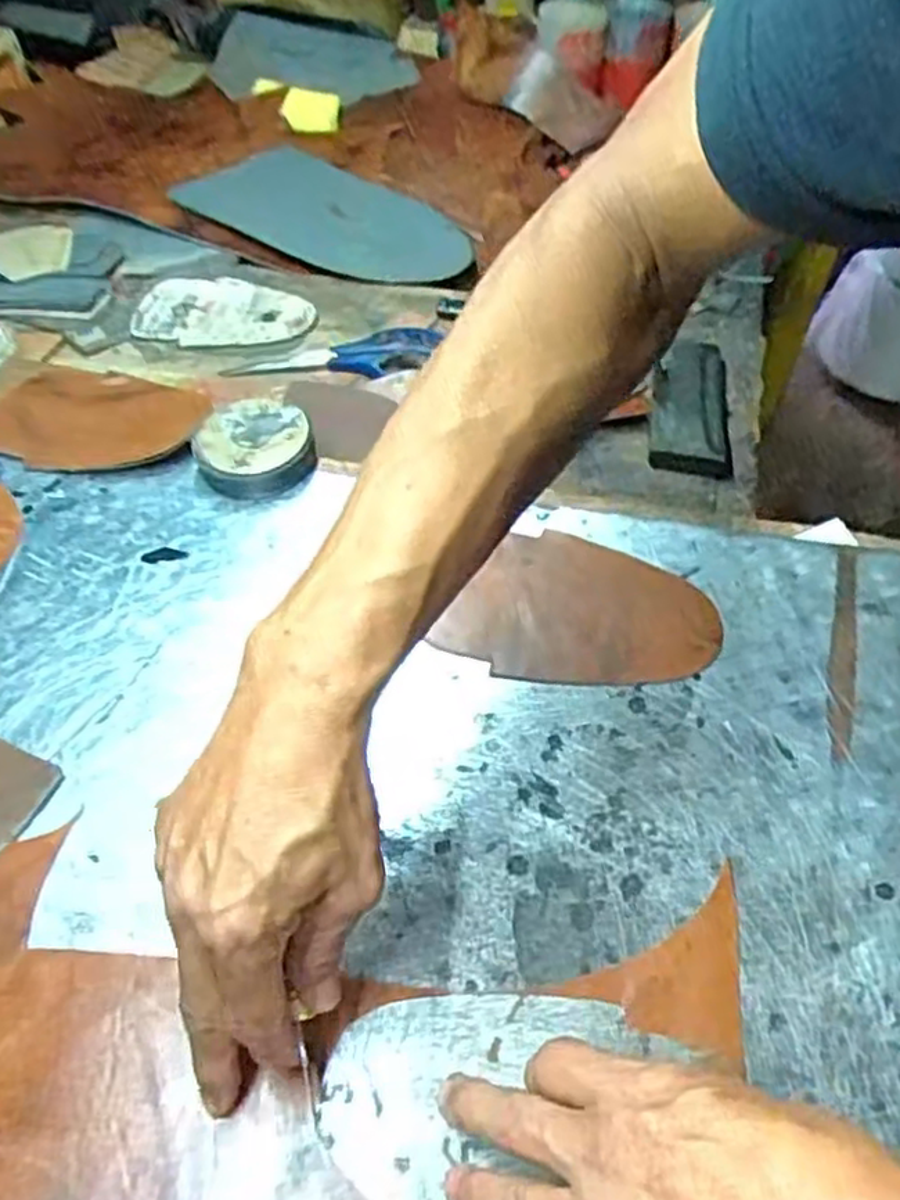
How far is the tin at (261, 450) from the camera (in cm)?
58.0
